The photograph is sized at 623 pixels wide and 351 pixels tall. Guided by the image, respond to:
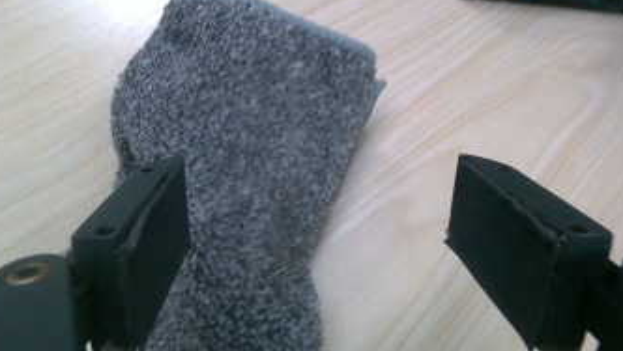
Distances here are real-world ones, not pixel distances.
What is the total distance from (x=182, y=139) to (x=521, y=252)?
0.310ft

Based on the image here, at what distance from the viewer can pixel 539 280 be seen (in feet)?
0.247

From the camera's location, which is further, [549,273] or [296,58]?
[296,58]

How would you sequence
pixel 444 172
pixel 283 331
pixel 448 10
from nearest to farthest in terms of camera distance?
pixel 283 331, pixel 444 172, pixel 448 10

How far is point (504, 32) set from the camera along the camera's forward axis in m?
0.241

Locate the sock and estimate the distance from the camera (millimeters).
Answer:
[249, 148], 135 millimeters

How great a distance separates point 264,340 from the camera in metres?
0.121

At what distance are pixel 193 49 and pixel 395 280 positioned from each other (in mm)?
118

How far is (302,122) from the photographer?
0.149 m

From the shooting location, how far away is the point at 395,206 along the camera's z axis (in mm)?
181

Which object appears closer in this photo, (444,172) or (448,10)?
(444,172)

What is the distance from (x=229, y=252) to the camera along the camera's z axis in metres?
0.103

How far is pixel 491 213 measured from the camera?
3.51 inches

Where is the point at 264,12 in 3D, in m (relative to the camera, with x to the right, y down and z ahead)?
(-0.018, -0.061, 0.149)

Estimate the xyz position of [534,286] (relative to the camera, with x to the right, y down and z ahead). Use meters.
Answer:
(0.040, 0.020, 0.077)

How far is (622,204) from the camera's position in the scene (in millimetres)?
195

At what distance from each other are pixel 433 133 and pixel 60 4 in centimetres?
21.1

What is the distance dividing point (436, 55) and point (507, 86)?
0.040 metres
